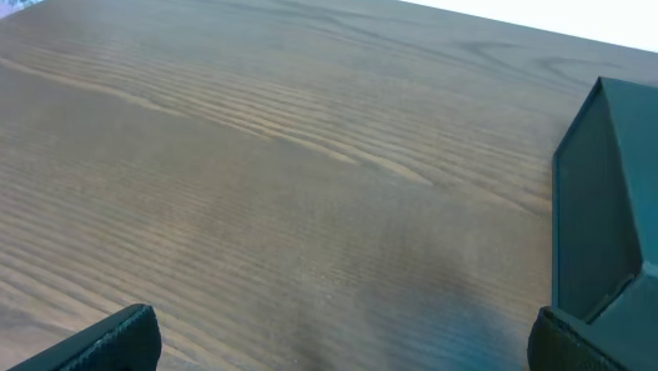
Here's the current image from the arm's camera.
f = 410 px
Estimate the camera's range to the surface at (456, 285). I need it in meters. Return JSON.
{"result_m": 0.255}
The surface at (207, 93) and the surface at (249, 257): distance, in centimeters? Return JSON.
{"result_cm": 19.4}
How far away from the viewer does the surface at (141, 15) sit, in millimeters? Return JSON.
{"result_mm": 495}
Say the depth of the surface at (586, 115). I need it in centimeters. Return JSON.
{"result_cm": 29.2}
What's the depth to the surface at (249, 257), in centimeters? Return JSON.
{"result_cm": 26.4}
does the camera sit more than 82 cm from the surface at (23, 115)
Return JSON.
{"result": false}
